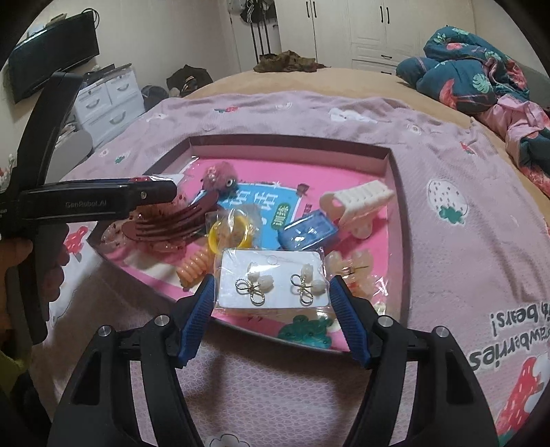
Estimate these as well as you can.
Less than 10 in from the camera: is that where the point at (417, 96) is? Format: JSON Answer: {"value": false}
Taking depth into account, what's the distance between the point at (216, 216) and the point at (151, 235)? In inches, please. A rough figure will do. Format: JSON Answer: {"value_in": 3}
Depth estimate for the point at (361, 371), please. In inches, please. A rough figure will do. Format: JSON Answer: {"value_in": 4}
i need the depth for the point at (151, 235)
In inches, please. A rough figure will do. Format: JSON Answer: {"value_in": 7}
